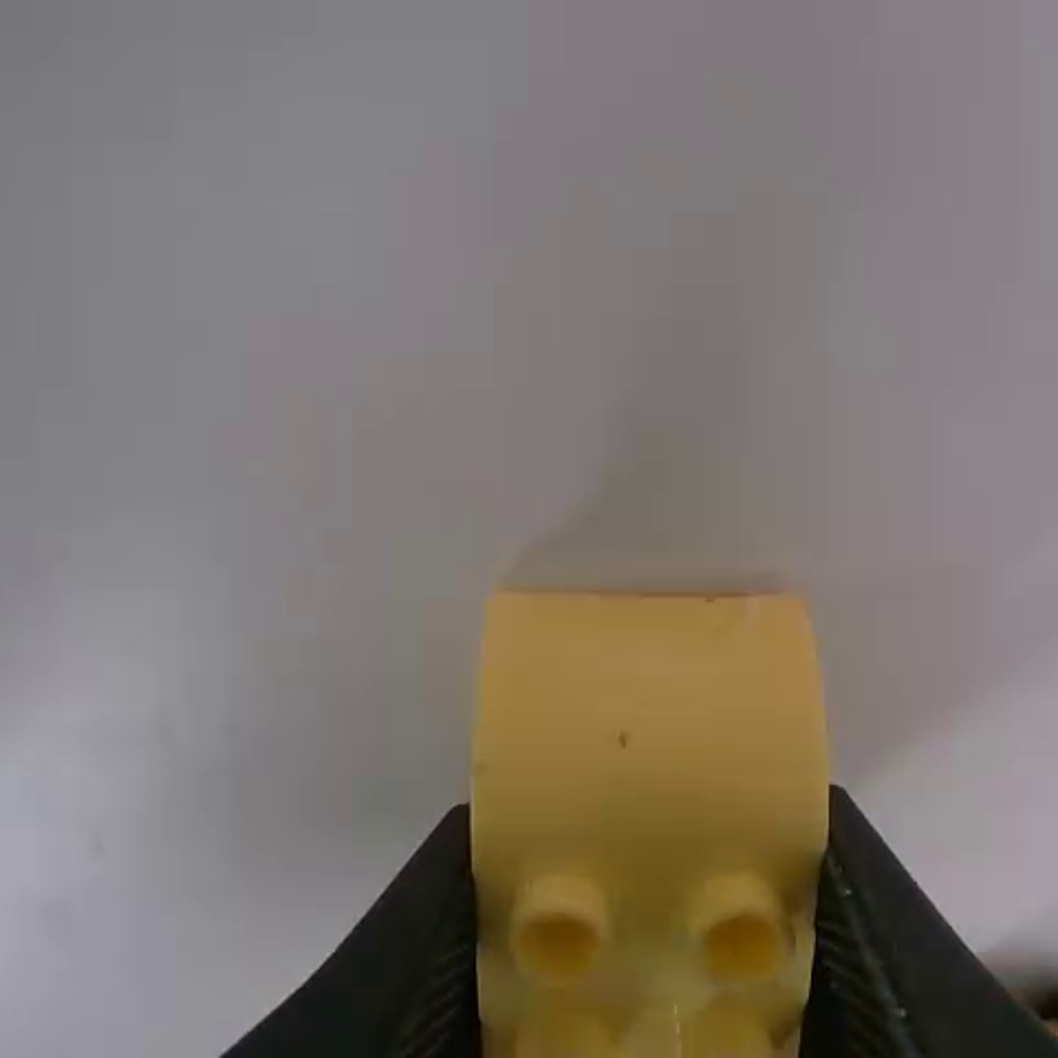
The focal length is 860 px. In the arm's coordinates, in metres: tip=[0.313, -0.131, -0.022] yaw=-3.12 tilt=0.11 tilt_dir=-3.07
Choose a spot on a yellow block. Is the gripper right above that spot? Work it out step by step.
Yellow block: at (649, 717)
Spot straight below the gripper: (622, 849)
Error right in the picture ≈ 0.002 m
Error up in the picture ≈ 0.024 m
Picture right, in the arm's axes = (cos(yaw), sin(yaw)) = (cos(-3.12), sin(-3.12)) = (-1.000, -0.022)
Picture up, in the arm's axes = (-sin(yaw), cos(yaw)) = (0.022, -1.000)
Move = error right × picture right + error up × picture up = 0.002 × (-1.000, -0.022) + 0.024 × (0.022, -1.000) = (-0.001, -0.024) m
Goal = tip + move = (0.313, -0.131) + (-0.001, -0.024) = (0.312, -0.155) m
Distance to move = √((-0.001)² + (-0.024)²) = 0.024 m
Lined up (within 0.02 m)? 0.024 ≥ 0.02, so no
